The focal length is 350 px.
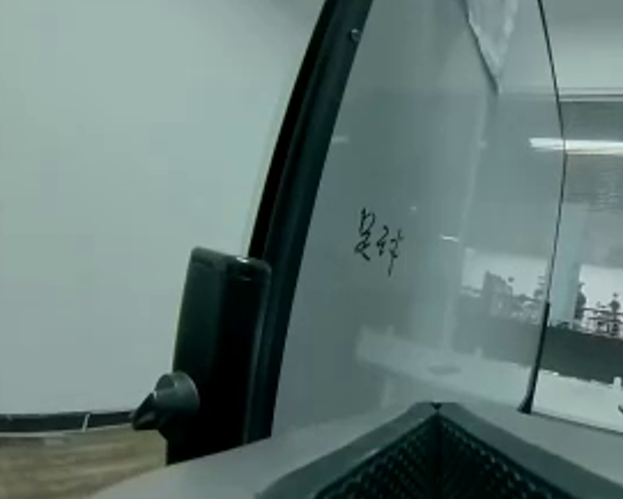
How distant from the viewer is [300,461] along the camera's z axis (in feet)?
0.25

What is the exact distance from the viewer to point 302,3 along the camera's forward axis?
2.24 meters

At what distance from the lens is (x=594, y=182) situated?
138.2 cm

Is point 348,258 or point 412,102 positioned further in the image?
point 412,102

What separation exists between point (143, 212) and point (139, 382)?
35.87 inches

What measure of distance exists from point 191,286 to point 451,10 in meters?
0.26

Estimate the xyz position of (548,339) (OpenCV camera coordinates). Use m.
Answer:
(1.169, 0.487, 1.453)

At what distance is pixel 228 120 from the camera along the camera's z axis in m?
2.09

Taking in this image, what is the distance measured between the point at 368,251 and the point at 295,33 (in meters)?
2.57

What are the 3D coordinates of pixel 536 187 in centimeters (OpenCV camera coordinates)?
(44.9, -12.9, 59.3)

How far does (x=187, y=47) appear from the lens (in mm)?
1842

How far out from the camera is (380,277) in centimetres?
20.0

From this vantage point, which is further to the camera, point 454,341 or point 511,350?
point 511,350

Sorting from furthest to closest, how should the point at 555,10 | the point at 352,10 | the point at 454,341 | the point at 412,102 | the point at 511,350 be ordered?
the point at 555,10
the point at 511,350
the point at 454,341
the point at 412,102
the point at 352,10

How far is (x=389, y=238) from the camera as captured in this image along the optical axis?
20.3 cm

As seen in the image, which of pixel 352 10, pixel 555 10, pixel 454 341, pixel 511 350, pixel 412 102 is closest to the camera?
pixel 352 10

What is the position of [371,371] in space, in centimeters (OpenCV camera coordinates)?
(3.3, 7.5, 20.5)

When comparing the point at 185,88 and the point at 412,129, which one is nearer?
the point at 412,129

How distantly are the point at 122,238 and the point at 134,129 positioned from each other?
53.8cm

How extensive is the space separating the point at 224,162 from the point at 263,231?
2.11 metres

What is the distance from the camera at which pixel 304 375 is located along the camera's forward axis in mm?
163

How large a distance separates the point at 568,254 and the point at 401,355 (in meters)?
1.73

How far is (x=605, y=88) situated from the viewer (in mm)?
1348
